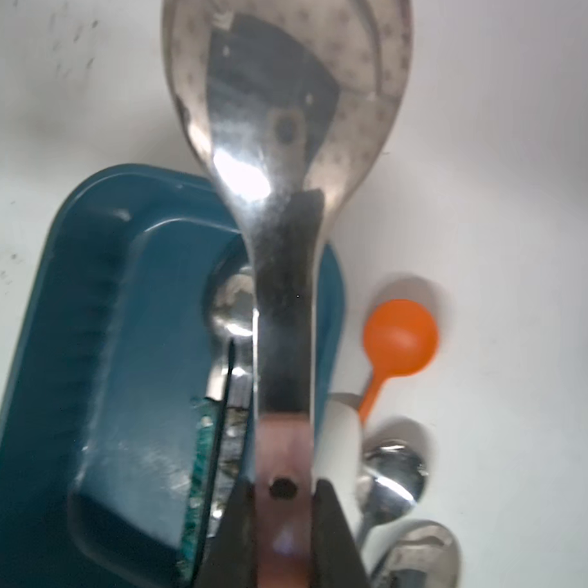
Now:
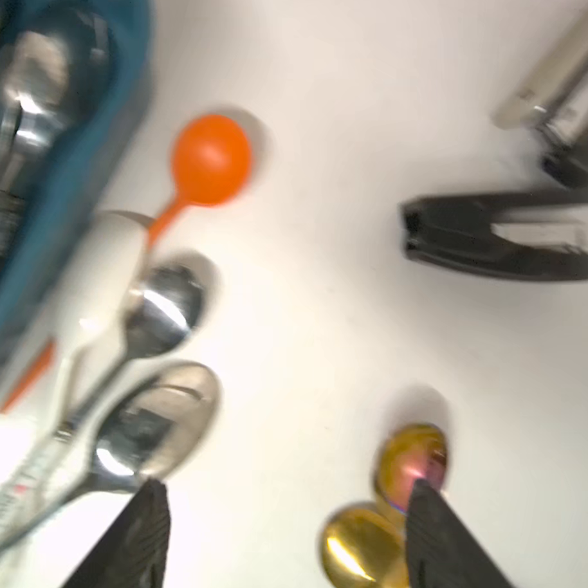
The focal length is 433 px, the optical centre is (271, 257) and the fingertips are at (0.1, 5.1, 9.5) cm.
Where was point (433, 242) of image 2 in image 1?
out of view
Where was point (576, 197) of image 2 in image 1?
out of view
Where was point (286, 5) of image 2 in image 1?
[432, 167]
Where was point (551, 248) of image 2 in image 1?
out of view
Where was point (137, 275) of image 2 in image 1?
[360, 455]
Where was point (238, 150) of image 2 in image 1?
[425, 326]
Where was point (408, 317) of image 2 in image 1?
out of view
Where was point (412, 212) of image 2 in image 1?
out of view
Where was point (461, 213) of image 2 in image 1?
out of view
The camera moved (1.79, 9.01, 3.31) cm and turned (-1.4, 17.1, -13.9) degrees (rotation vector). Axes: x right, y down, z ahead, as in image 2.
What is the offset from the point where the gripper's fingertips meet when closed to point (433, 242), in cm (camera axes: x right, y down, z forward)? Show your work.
In image 1: out of view, so can't triangulate
Estimated depth ≈ 22.3 cm
Right of the camera = (x - centre x) * depth / focal length = (433 - 271) * 22.3 / 433 = 8.3 cm
Down from the camera = (y - centre y) * depth / focal length = (242 - 257) * 22.3 / 433 = -0.8 cm
From the fingertips = (right, down, depth) - fingertips = (8.3, -0.8, 22.3) - (0.1, 5.1, 9.5) = (8.2, -5.9, 12.8) cm
Would closing now pinch that exact spot? no
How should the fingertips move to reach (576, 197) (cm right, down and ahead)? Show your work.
In image 1: out of view, so can't triangulate
Estimated depth ≈ 24.1 cm
Right of the camera ≈ 17.0 cm
Down from the camera ≈ -3.1 cm
From the fingertips = (right, down, depth) - fingertips = (17.0, -3.1, 24.1) - (0.1, 5.1, 9.5) = (16.9, -8.2, 14.6) cm
Would closing now pinch that exact spot? no
